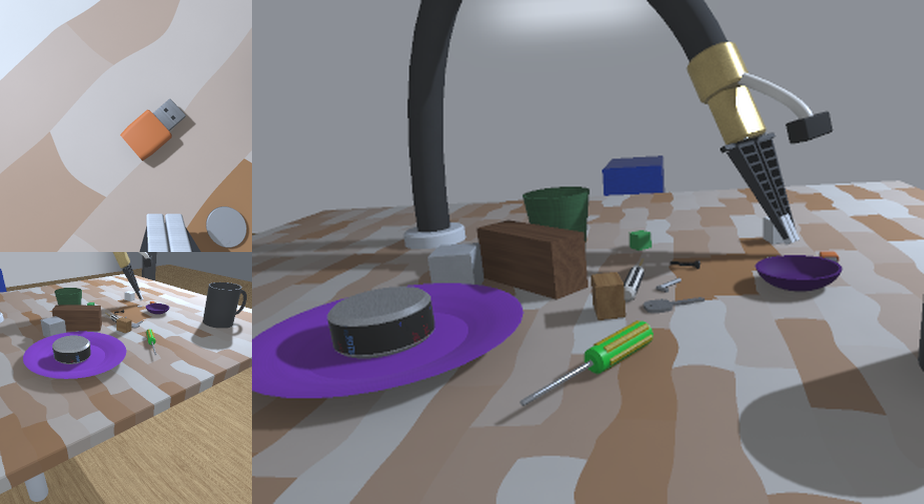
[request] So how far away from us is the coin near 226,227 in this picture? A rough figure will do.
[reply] 12 centimeters
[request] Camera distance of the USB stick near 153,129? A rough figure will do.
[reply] 12 centimeters
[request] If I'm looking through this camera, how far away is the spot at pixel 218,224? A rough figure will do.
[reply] 12 centimeters
